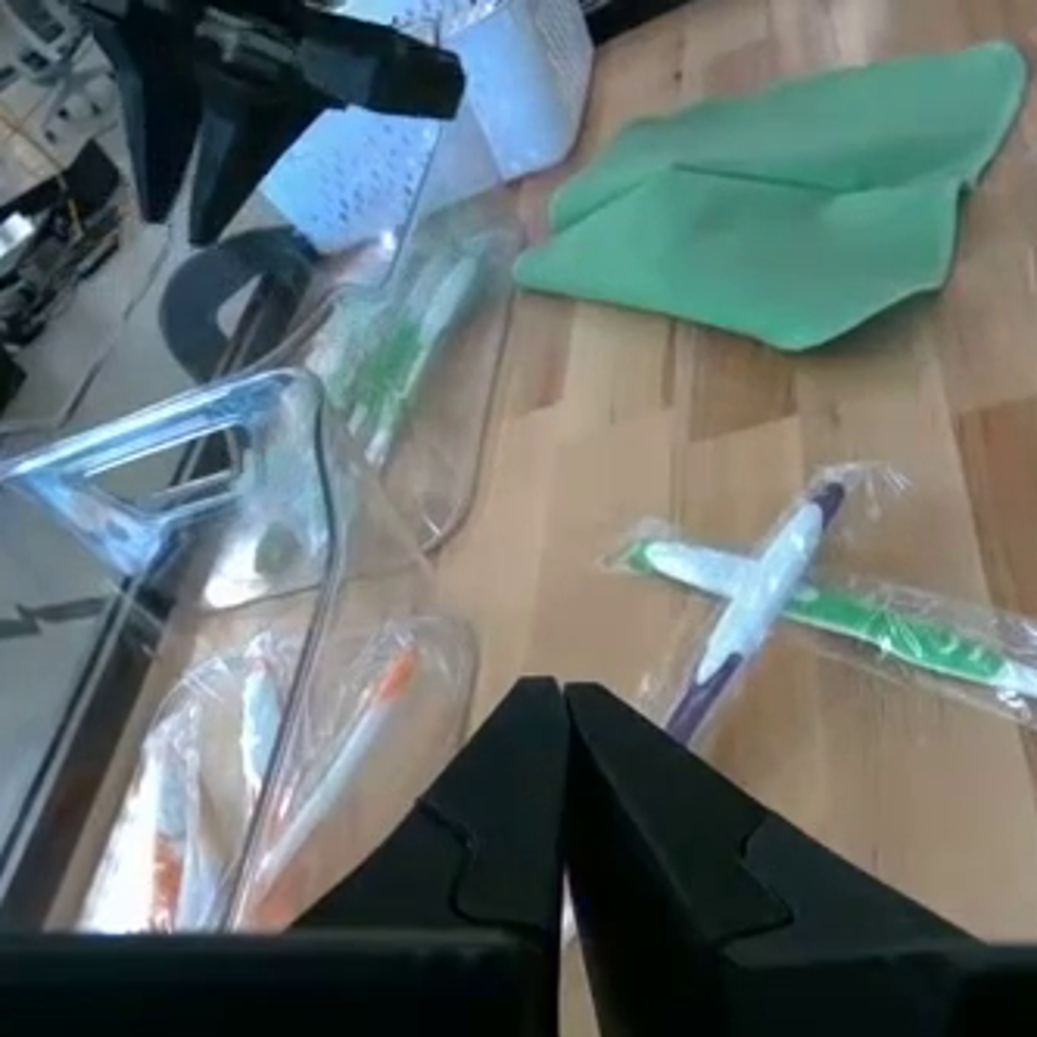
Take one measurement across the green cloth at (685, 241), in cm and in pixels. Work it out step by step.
Real span ≈ 19.1 cm
Edges: (517, 282), (983, 169)
Span in pixels = √((983 - 517)² + (282 - 169)²) = 480 px
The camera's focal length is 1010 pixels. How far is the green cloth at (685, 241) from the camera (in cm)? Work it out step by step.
Distance from the camera = focal length · real span / span in pixels = 1010 · 19.1 / 480 = 40.2 cm
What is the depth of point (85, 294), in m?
3.641
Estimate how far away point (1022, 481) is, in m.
0.273
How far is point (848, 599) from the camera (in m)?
0.271
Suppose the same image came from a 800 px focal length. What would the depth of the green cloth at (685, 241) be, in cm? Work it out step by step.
Distance from the camera = focal length · real span / span in pixels = 800 · 19.1 / 480 = 31.8 cm
